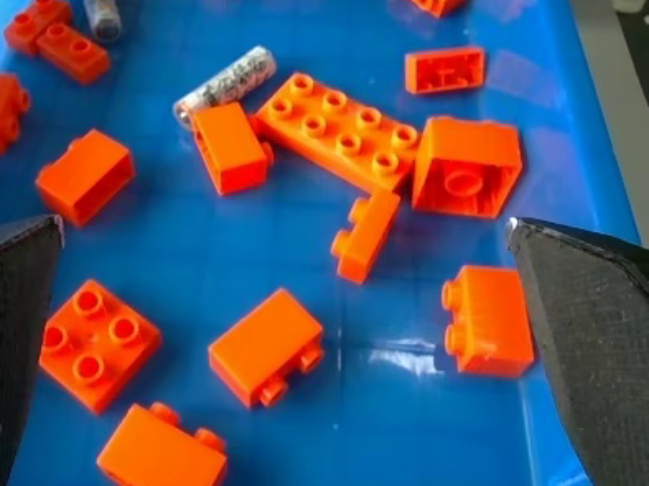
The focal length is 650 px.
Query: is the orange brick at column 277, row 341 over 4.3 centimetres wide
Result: no
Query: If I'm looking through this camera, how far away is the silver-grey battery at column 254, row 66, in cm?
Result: I'd estimate 25.6 centimetres.
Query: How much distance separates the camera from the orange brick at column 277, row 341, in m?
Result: That's 0.189 metres.
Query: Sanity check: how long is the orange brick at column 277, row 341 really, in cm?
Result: My estimate is 3.1 centimetres.
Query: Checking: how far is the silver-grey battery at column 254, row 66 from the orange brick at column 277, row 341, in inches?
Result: They're about 4.5 inches apart.
